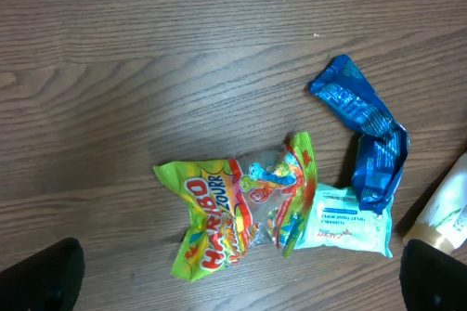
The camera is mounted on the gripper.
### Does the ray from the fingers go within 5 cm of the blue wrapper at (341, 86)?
no

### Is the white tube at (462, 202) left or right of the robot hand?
right

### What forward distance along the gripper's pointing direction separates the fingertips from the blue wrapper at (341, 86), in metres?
about 0.247 m

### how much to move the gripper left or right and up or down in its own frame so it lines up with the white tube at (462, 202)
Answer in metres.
right by 0.269 m; down by 0.143 m

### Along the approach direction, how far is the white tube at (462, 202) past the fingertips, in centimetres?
about 22.3 cm

